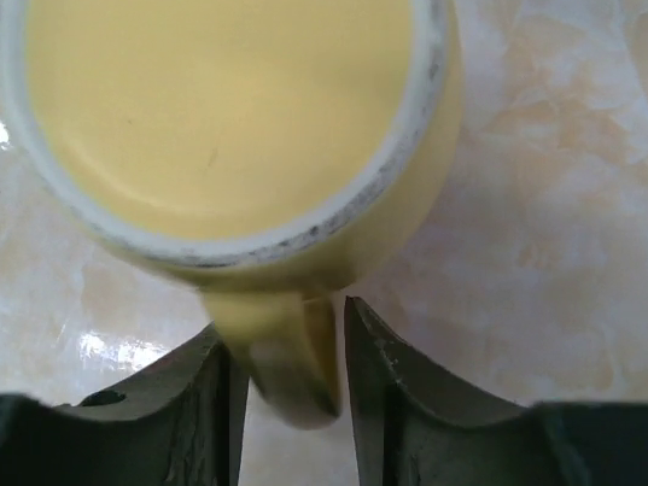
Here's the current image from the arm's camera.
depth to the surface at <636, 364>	15 cm
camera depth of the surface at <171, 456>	6 cm
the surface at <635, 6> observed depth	15 cm
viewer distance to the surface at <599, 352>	15 cm
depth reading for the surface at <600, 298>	15 cm
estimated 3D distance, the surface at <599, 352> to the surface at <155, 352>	15 cm
